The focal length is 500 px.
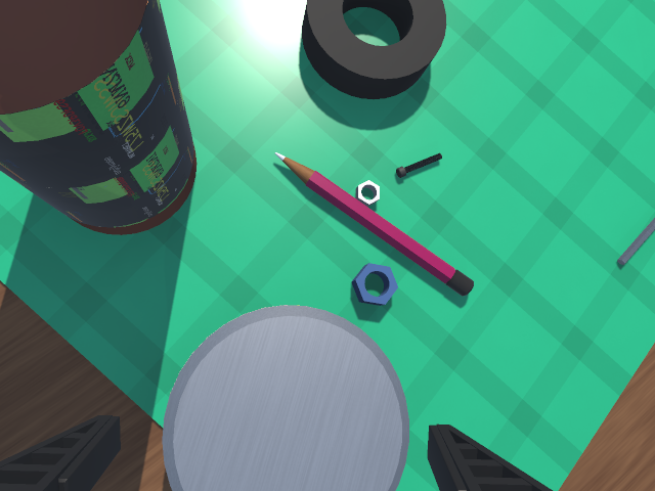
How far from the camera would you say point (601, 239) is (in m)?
0.24

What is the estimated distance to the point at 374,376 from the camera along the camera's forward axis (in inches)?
6.90

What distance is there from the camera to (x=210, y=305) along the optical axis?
20.4 cm

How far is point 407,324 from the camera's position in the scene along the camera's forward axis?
21.7 cm

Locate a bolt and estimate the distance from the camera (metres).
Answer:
(418, 165), 0.227 metres

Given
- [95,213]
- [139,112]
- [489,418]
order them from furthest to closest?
1. [489,418]
2. [95,213]
3. [139,112]

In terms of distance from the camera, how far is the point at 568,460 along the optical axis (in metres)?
0.22

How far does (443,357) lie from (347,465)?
7.0 centimetres

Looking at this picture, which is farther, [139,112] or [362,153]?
[362,153]

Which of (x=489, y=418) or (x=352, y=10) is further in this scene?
(x=352, y=10)

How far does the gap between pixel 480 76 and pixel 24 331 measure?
0.756 ft

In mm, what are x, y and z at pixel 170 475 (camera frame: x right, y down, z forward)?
(-51, 75, 161)

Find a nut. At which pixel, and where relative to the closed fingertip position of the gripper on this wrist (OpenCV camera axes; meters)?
(386, 279), offset (0.038, -0.034, 0.087)

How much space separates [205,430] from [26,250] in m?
0.10

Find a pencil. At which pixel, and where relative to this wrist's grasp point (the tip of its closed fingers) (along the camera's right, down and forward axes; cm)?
[381,227], offset (3.6, -5.6, 8.8)

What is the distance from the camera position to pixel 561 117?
24.8 centimetres

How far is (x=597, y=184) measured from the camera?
0.804 ft

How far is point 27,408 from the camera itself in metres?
0.19

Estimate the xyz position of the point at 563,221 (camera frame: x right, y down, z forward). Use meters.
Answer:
(0.111, -0.011, 0.238)

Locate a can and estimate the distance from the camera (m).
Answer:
(287, 408), 0.168 m

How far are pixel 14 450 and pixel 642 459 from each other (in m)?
0.26

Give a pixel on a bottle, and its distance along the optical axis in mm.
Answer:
(52,98), 93 mm
